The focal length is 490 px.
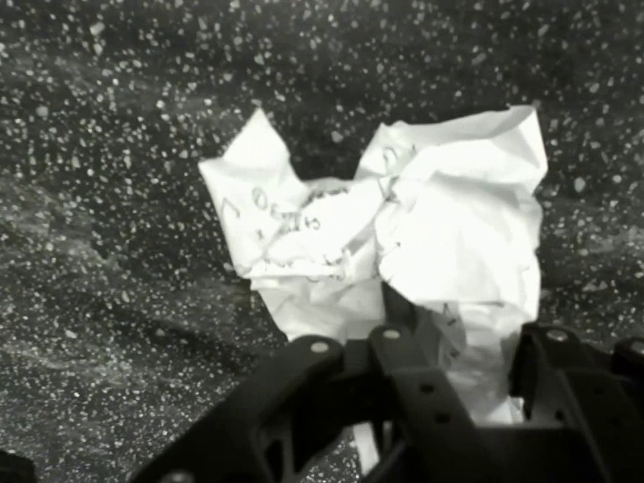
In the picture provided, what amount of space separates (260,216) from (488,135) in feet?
0.246

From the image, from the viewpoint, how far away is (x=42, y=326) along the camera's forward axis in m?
0.234

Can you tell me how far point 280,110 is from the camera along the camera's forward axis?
0.156m

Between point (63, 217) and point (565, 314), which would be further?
point (63, 217)

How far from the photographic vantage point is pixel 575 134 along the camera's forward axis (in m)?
0.136

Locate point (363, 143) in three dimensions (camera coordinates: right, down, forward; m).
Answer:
(0.013, -0.031, 0.154)

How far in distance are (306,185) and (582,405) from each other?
103mm

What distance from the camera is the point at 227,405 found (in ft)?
0.329

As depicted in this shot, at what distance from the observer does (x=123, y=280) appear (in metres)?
0.207

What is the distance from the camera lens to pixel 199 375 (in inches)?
8.79

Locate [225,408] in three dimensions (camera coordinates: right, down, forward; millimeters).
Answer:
(-19, 33, 99)

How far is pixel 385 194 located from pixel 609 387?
7.4 centimetres

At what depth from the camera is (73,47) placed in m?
0.164

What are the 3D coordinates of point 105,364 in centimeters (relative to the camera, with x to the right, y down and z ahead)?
(-10.0, 5.7, 23.6)

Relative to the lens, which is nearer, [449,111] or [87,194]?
[449,111]

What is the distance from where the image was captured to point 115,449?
267 mm

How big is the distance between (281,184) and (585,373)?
0.104 metres

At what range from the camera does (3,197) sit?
7.97 inches

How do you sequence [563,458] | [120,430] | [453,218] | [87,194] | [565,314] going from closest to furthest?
1. [563,458]
2. [453,218]
3. [565,314]
4. [87,194]
5. [120,430]

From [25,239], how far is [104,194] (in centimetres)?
4.9

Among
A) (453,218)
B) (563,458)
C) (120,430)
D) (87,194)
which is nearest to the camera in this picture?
(563,458)

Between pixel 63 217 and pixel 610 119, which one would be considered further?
pixel 63 217

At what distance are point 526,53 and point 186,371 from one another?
0.606 feet
